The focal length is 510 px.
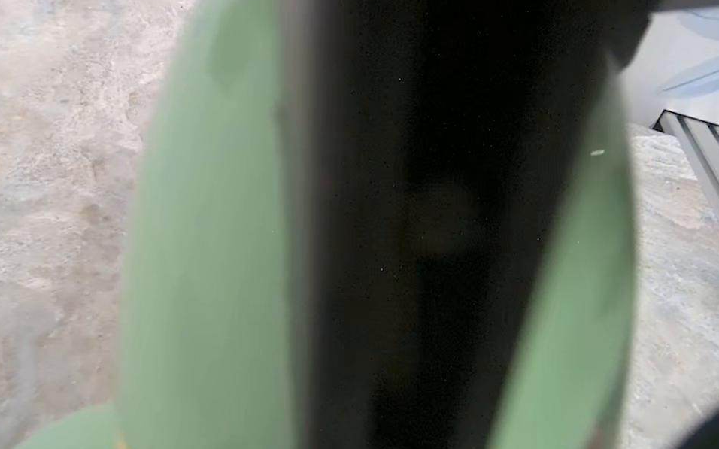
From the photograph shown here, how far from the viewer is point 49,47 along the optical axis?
0.376 m

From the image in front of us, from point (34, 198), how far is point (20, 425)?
12.6 centimetres

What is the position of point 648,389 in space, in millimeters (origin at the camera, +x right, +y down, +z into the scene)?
(125, 69, 232)

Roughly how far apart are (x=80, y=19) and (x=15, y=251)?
294 mm

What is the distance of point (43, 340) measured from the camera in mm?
182

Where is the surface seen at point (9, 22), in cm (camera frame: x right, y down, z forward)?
(-28.9, -15.5, 39.6)

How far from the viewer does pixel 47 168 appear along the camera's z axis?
0.262 metres

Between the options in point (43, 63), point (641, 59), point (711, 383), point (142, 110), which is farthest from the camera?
point (641, 59)

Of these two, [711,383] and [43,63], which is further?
[43,63]

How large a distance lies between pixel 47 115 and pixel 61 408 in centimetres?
20.7

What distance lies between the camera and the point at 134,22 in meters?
0.450

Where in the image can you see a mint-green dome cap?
(208, 263)

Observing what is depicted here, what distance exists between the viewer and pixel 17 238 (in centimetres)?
21.8

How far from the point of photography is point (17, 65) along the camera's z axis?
34.4 cm

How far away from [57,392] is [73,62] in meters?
0.280

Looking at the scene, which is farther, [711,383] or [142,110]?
[142,110]

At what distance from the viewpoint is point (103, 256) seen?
0.730 ft

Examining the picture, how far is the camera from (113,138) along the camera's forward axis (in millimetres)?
298
